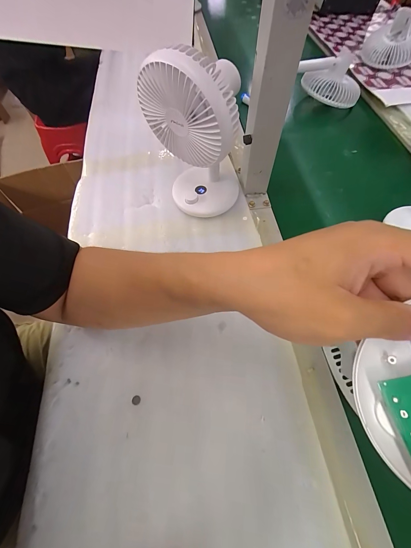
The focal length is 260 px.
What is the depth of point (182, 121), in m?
0.302
